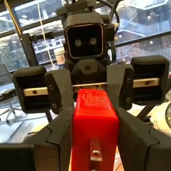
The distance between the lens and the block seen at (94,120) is 9.1 cm.
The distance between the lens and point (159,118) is 50.1 cm.
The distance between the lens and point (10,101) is 348.8 cm.
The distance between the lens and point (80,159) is 9.8 cm.
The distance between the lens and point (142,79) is 19.2 cm.
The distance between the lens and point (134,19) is 310.0 cm.
